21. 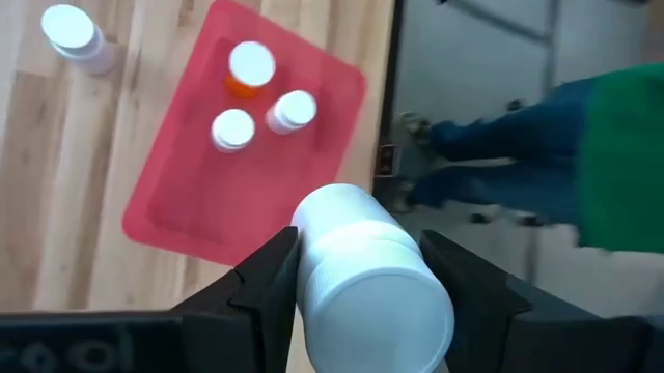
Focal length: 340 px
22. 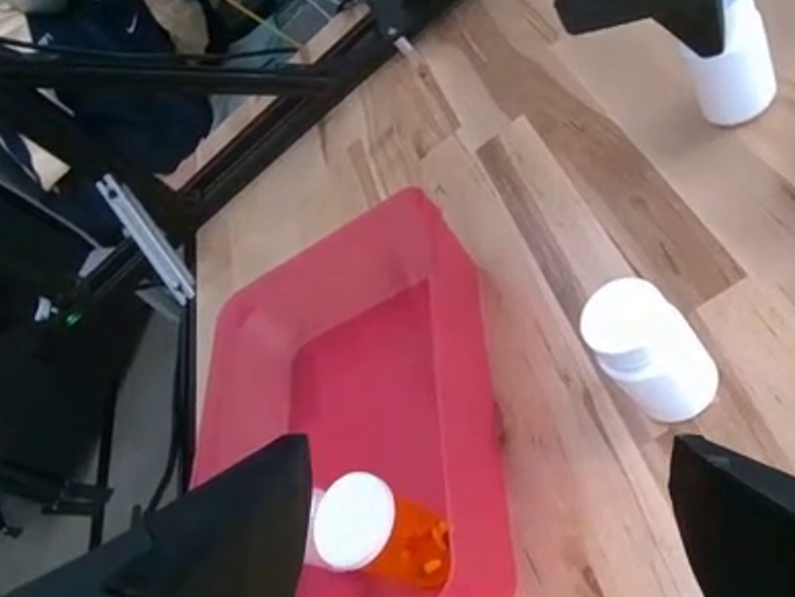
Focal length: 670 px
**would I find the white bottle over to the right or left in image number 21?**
left

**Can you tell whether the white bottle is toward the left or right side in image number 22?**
right

